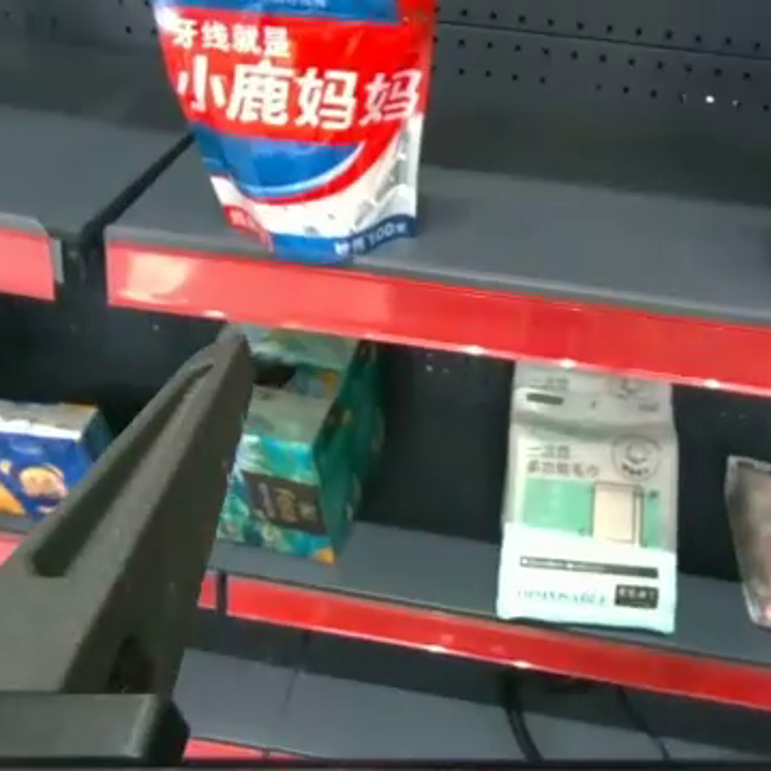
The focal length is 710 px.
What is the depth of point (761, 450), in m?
0.822
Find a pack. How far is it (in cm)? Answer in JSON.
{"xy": [296, 73], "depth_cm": 34.8}
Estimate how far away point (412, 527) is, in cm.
72.4
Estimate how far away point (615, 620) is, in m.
0.651
